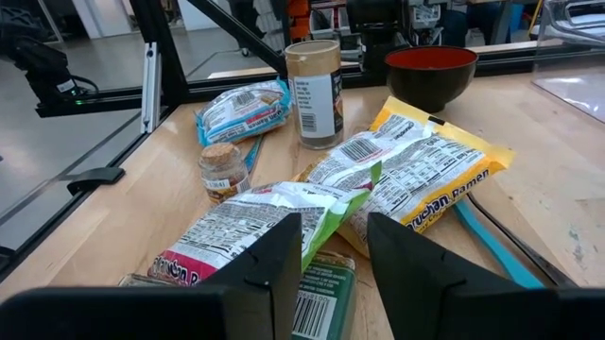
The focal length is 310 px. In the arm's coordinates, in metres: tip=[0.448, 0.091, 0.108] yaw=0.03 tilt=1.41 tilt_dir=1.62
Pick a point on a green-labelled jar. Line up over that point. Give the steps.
Green-labelled jar: at (321, 297)
Spot straight below the gripper: (346, 331)
Gap right in the image ≈ -0.010 m
Gap up in the image ≈ 0.017 m
Image right, in the arm's axes = (cos(yaw), sin(yaw)) = (cos(0.03), sin(0.03)) = (1.000, 0.030)
Image up, in the arm's axes = (-sin(yaw), cos(yaw)) = (-0.030, 1.000)
Move = gap right · image right + gap up · image up = -0.010 · (1.000, 0.030) + 0.017 · (-0.030, 1.000) = (-0.011, 0.017) m
Goal = tip + move = (0.448, 0.091) + (-0.011, 0.017) = (0.437, 0.108) m
Distance to move = √((-0.011)² + 0.017²) = 0.02025 m
Lined up to begin with (within 0.02 m)? 0.02025 ≥ 0.02, so no
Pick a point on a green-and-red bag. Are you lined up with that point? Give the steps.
Green-and-red bag: at (256, 227)
Spot straight below the gripper: (346, 331)
Gap right in the image ≈ -0.043 m
Gap up in the image ≈ 0.046 m
Image right, in the arm's axes = (cos(yaw), sin(yaw)) = (cos(0.03), sin(0.03)) = (1.000, 0.030)
Image up, in the arm's axes = (-sin(yaw), cos(yaw)) = (-0.030, 1.000)
Move = gap right · image right + gap up · image up = -0.043 · (1.000, 0.030) + 0.046 · (-0.030, 1.000) = (-0.044, 0.045) m
Goal = tip + move = (0.448, 0.091) + (-0.044, 0.045) = (0.404, 0.136) m
Distance to move = √((-0.044)² + 0.045²) = 0.063 m
Lined up (within 0.02 m)? 0.063 ≥ 0.02, so no
